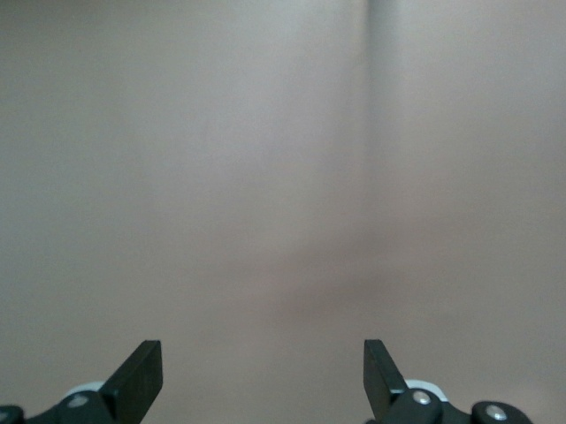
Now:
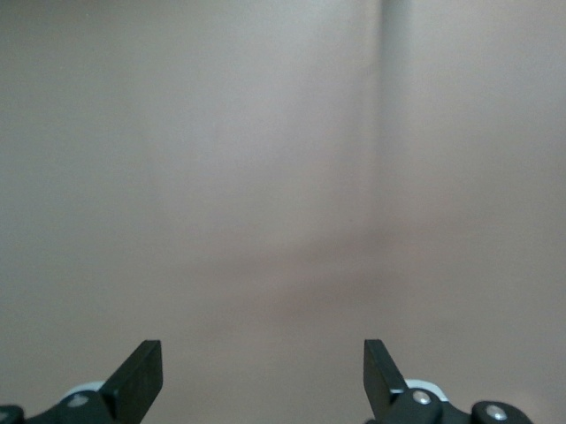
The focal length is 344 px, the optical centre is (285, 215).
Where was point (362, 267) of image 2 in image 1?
[357, 261]
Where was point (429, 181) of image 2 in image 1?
[423, 171]
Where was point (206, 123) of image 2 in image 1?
[195, 120]
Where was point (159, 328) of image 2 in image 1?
[159, 328]
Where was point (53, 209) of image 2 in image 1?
[48, 212]
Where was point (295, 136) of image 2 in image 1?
[285, 130]
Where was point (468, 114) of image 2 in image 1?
[461, 101]
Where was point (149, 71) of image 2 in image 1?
[137, 72]
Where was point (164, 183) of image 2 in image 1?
[155, 182]
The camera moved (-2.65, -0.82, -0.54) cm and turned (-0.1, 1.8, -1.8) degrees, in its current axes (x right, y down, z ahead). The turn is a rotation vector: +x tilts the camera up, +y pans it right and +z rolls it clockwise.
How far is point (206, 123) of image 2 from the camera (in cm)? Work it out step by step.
In image 1: (195, 120)
Lens distortion: small
Corrected for the turn = (195, 120) rotated by (0.1, -1.8, 1.8) degrees = (186, 116)
Parallax in x = 186 - 206 = -20 px
Pixels from centre = 186 - 285 = -99 px
Depth = (focal length · move right - pixels from centre · move ahead) / parallax = (344 · (-2.65) - (-99) · (-0.54)) / (-20) = (-911.6 - 53.46) / (-20) = -965.06 / (-20) = 48.3 cm
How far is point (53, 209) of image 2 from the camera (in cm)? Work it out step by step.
In image 1: (48, 212)
Lens distortion: small
Corrected for the turn = (48, 212) rotated by (0.1, -1.8, 1.8) degrees = (32, 204)
Parallax in x = 32 - 53 = -21 px
Pixels from centre = 32 - 285 = -253 px
Depth = (focal length · move right - pixels from centre · move ahead) / parallax = (344 · (-2.65) - (-253) · (-0.54)) / (-21) = (-911.6 - 136.62) / (-21) = -1048.22 / (-21) = 49.9 cm
